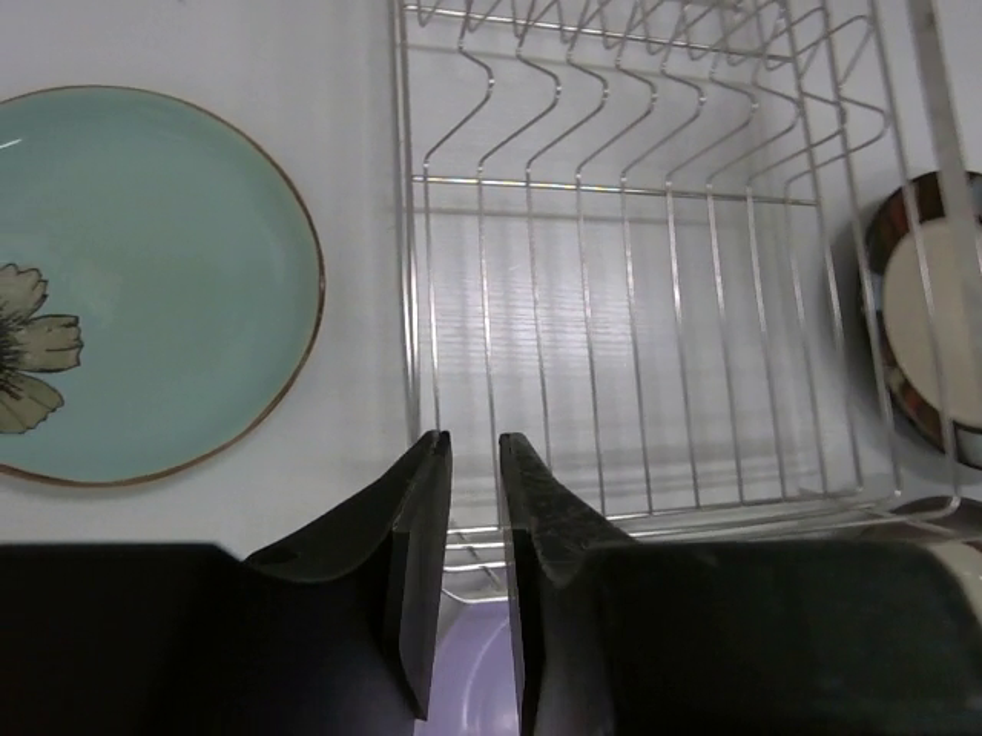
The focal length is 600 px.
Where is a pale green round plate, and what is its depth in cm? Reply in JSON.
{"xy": [161, 267], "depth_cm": 30.8}
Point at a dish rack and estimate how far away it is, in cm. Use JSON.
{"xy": [646, 180], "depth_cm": 39.5}
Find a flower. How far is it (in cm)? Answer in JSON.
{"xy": [36, 344], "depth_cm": 28.9}
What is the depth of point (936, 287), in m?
0.44
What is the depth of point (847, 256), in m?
0.43
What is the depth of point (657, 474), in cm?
36.3
